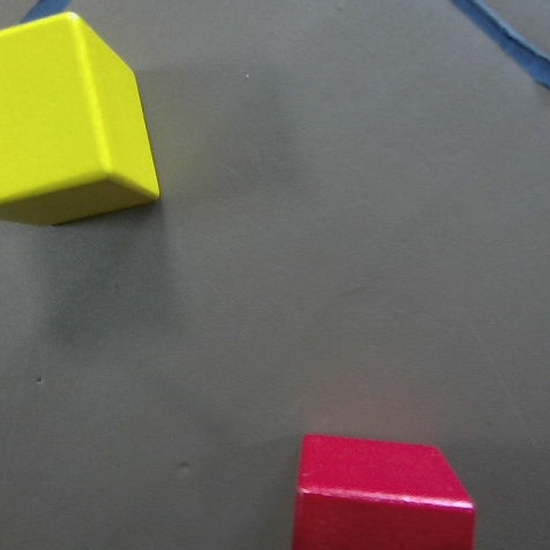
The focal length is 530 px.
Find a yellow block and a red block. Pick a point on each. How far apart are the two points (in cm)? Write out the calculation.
Yellow block: pixel (42, 119), depth: about 15.1 cm
Red block: pixel (383, 494), depth: about 14.8 cm
Gap in the image plane: about 14.2 cm
Depth gap = 15.1 - 14.8 = 0.3 cm
Straight-line distance = sqrt(gap in the image plane^2 + depth gap^2) = sqrt(14.2^2 + 0.3^2) = 14.2 cm
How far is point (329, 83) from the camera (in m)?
0.194
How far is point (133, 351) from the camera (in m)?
0.201
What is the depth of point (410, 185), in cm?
19.2
